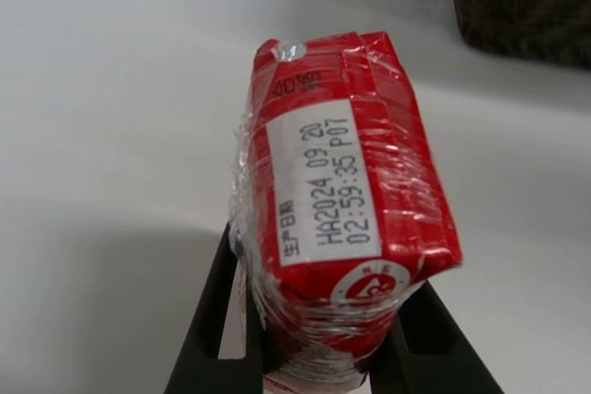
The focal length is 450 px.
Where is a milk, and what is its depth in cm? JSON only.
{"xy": [343, 191], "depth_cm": 7.9}
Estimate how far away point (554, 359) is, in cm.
15.5
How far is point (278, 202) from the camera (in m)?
0.080
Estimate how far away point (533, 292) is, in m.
0.167
